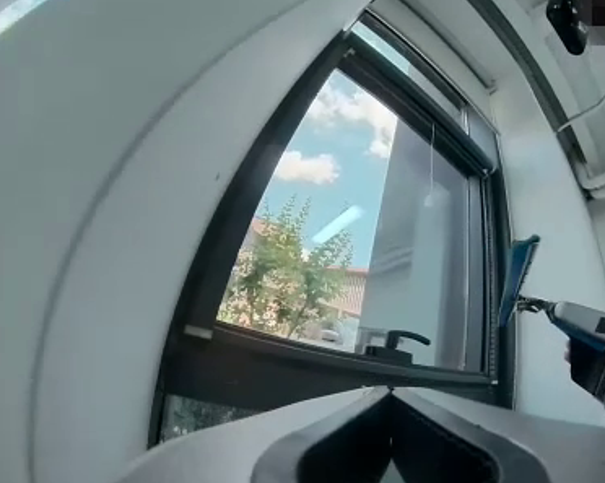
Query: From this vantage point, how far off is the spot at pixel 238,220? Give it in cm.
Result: 35.0 centimeters.
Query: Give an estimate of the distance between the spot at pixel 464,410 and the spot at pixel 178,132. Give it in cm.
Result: 37.0 centimeters.
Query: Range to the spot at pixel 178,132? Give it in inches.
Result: 11.7 inches.
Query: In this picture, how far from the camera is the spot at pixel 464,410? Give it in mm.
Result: 62 millimeters.
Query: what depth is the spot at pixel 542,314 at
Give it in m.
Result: 0.426 meters.
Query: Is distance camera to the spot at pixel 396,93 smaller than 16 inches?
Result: Nope.
